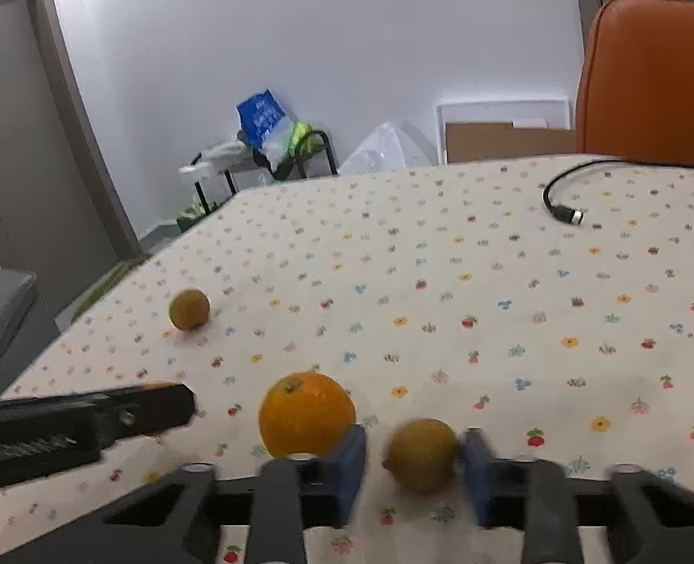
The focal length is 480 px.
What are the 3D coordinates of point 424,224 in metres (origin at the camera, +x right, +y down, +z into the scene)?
(0.055, -0.042, 0.342)

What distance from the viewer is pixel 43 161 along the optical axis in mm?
2201

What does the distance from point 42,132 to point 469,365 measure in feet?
9.153

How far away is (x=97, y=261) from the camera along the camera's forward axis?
101.29 inches

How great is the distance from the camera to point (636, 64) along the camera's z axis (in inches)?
14.70

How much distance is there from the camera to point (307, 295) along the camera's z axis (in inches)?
11.81

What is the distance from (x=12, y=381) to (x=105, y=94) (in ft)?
5.903

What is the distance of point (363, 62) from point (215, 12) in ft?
2.439

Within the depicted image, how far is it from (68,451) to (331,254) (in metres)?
0.245

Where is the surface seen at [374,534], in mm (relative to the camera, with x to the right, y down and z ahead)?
(7, 87, 150)

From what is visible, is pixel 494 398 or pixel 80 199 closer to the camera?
pixel 494 398

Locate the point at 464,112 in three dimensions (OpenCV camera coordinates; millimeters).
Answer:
(386, -592, 1538)

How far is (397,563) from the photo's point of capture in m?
0.137

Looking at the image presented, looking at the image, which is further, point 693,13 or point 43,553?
point 693,13

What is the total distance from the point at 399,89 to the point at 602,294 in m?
1.576

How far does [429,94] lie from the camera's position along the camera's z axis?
5.213 feet

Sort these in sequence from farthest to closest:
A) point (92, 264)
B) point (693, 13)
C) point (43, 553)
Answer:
point (92, 264) > point (693, 13) > point (43, 553)

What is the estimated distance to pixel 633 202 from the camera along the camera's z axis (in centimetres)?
29.4

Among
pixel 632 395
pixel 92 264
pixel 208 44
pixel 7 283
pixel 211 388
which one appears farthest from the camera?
pixel 92 264

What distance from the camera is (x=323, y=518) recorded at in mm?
92

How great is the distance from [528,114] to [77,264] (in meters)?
2.430

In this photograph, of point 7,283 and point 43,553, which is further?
point 7,283

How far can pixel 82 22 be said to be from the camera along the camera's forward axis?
208.8cm
